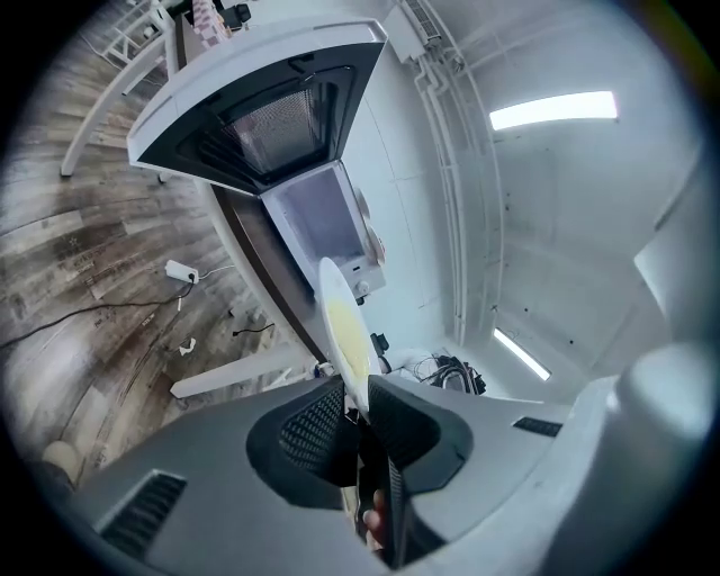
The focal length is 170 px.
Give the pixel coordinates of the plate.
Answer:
(341,327)

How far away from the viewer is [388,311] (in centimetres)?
326.1

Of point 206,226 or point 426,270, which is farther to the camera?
point 426,270

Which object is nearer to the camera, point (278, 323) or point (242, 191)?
point (242, 191)

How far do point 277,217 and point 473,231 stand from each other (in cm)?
308.8

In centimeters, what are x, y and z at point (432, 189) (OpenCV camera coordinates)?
(117.6, -156.9, 240.5)

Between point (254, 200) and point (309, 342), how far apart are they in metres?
0.393

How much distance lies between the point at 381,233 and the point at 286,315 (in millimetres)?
2465

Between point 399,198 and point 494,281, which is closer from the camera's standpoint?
point 399,198

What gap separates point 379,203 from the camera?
2.367 meters

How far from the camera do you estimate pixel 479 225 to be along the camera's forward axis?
247.3cm

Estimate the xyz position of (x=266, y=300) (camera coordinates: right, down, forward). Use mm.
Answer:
(-205, 32, 345)

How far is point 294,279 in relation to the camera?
18.25 inches

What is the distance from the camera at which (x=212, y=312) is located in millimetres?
875

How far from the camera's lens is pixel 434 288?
3.291 metres

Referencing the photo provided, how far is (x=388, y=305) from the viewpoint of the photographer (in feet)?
10.521

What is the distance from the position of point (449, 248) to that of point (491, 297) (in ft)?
4.425

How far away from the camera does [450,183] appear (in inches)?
79.86
